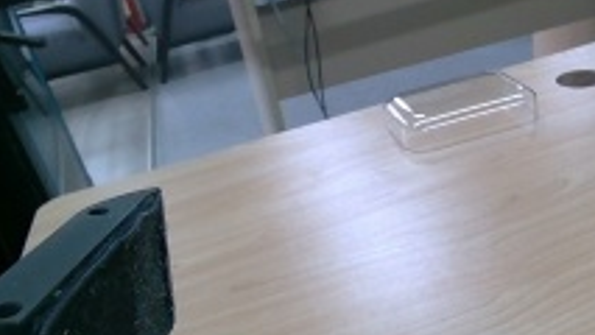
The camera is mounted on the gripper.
### More than 1.1 feet between the camera and the surface at (574, 152)?
Yes

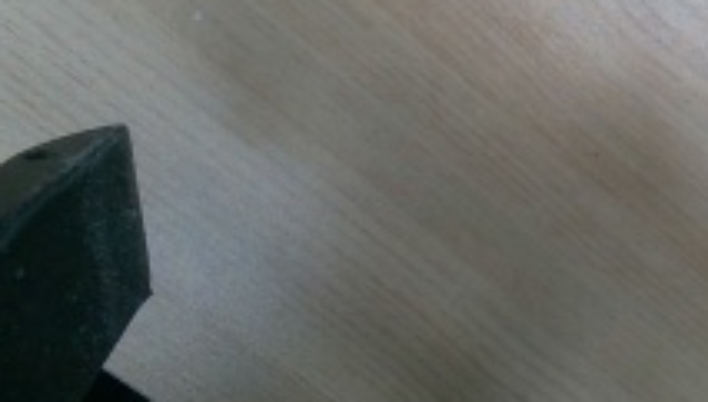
### More than 0.32 feet between the camera and the surface at (536, 310)?
Yes

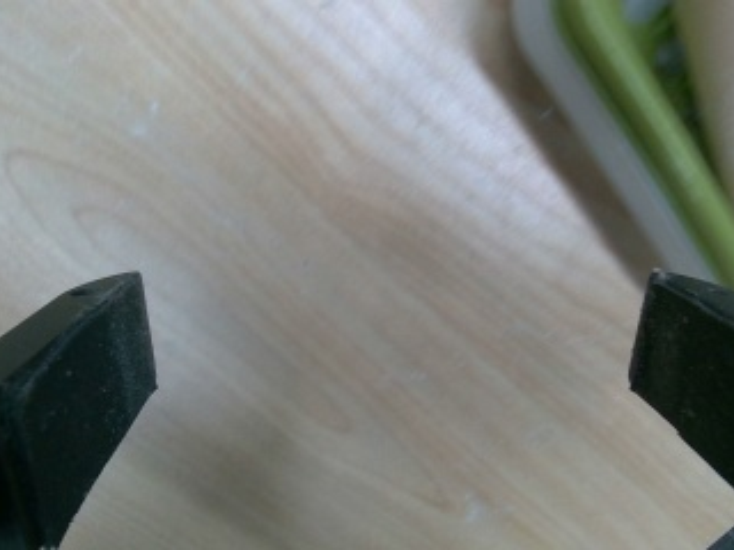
### More than 0.28 feet between the camera and the surface at (693, 477)?
Yes

